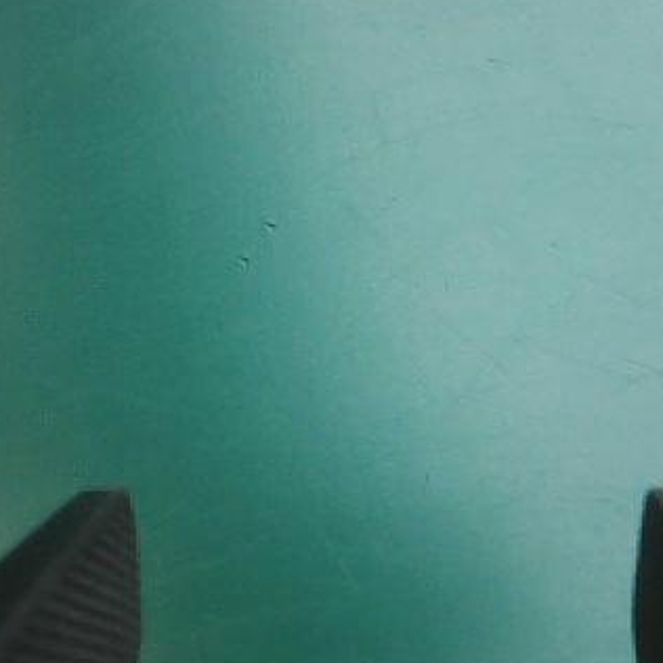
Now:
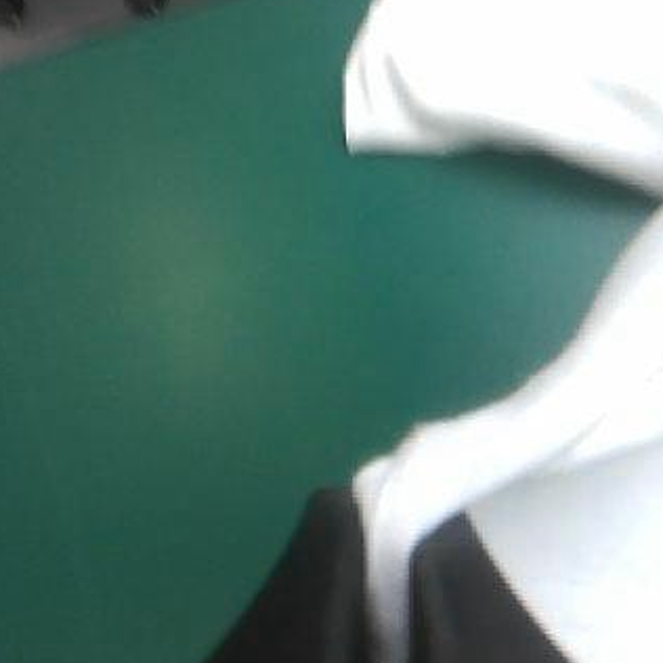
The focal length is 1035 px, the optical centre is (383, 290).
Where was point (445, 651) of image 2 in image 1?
on the gripper
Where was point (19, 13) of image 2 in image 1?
out of view
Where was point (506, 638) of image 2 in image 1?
on the gripper
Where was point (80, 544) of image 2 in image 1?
out of view
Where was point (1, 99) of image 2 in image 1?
out of view
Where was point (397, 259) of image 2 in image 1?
out of view
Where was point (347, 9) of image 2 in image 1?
out of view
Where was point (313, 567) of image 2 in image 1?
on the gripper
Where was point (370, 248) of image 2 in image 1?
out of view
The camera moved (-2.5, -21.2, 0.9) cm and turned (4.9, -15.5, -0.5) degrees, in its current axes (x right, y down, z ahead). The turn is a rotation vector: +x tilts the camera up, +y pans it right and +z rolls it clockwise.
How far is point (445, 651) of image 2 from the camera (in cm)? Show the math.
Match in image 1: it moves with the camera, so can't triangulate
Estimated depth ≈ 8.3 cm
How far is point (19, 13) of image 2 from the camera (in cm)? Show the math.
Match in image 1: out of view, so can't triangulate
Estimated depth ≈ 174.3 cm
